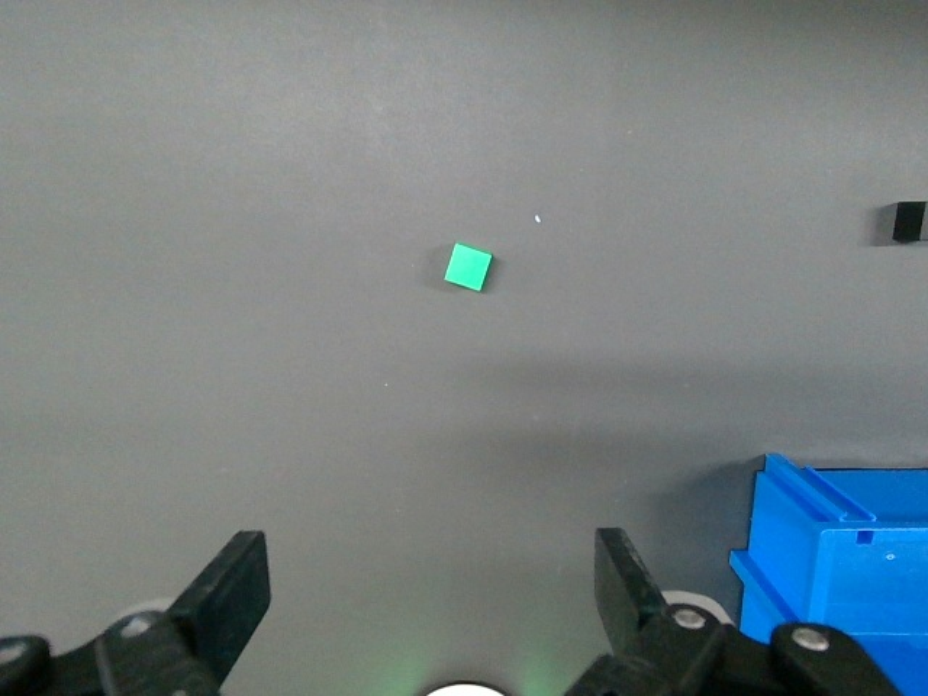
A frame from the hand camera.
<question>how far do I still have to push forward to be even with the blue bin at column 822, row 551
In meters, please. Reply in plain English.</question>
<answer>Roughly 0.292 m.</answer>
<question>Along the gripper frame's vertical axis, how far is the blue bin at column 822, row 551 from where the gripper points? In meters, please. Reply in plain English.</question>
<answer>Move the gripper 0.129 m down.</answer>
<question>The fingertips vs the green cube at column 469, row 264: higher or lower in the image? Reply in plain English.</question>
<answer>In the image, the fingertips appear lower than the green cube at column 469, row 264.</answer>
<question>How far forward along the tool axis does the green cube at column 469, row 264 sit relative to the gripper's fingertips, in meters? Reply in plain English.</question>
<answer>0.384 m along the approach axis.</answer>
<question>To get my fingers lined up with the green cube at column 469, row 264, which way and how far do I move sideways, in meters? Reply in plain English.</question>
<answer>0.010 m to the right, approximately.</answer>
